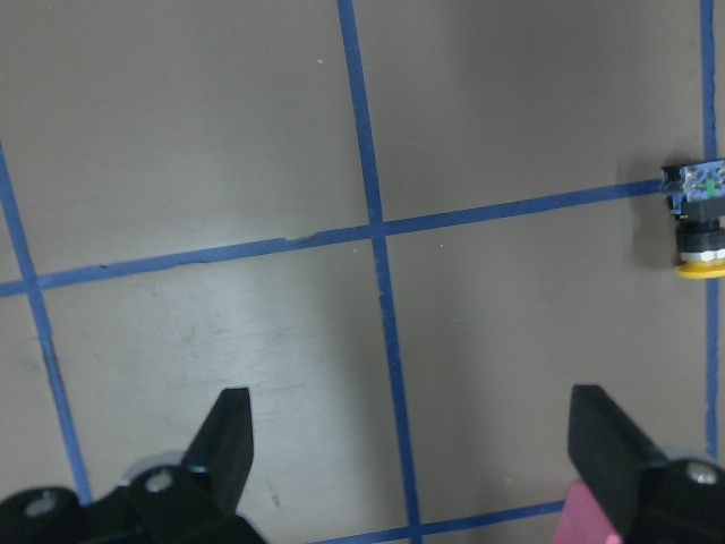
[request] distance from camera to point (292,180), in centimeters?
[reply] 36.1 cm
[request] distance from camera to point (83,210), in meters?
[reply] 0.356 m
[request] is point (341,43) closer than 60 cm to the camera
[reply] Yes
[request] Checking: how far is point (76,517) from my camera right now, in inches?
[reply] 3.7 in
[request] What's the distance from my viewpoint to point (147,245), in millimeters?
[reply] 363 mm
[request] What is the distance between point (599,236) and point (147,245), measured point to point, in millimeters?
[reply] 318 mm
